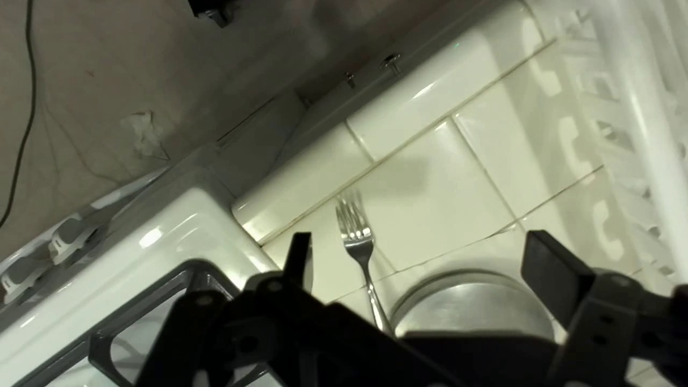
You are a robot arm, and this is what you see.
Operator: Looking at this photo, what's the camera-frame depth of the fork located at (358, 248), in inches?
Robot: ~13.2 in
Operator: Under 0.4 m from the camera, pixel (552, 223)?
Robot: yes
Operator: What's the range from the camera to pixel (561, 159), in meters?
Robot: ~0.321 m
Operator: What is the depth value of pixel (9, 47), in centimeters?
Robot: ~111.6 cm
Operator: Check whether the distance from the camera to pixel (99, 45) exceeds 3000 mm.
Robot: no
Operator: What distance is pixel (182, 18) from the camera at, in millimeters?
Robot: ~1093 mm
